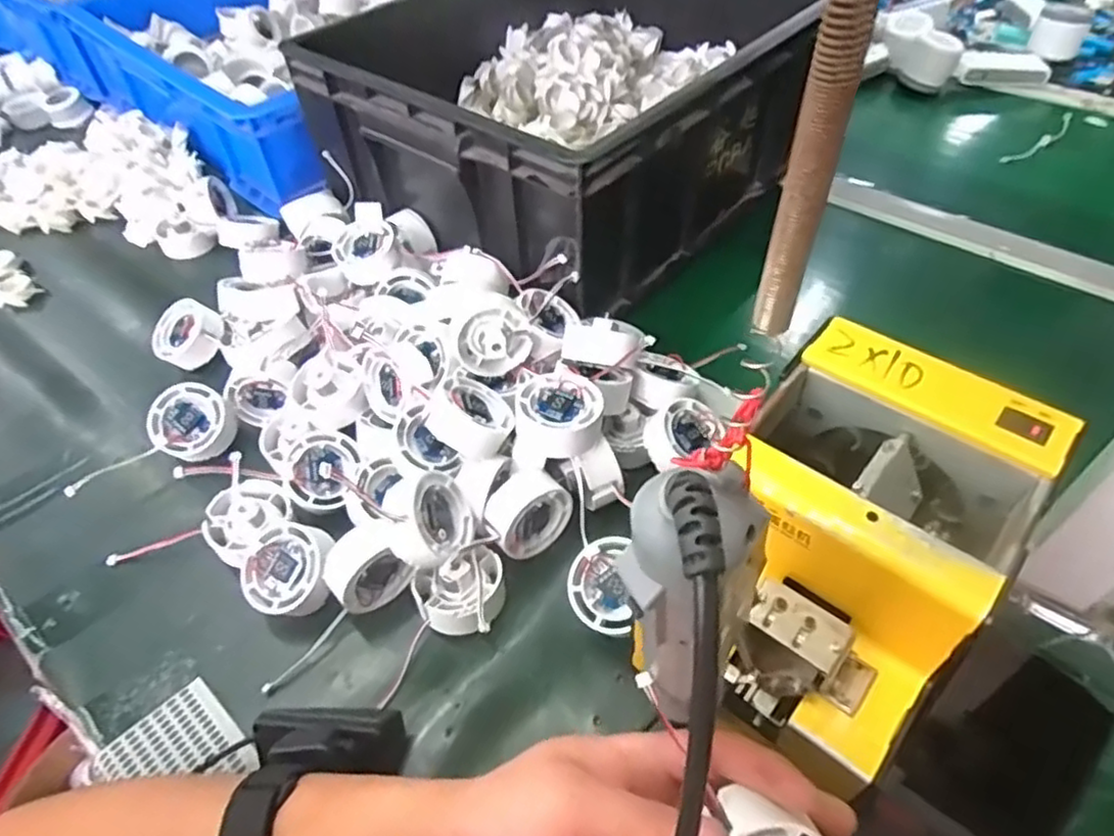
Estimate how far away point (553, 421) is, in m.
0.428
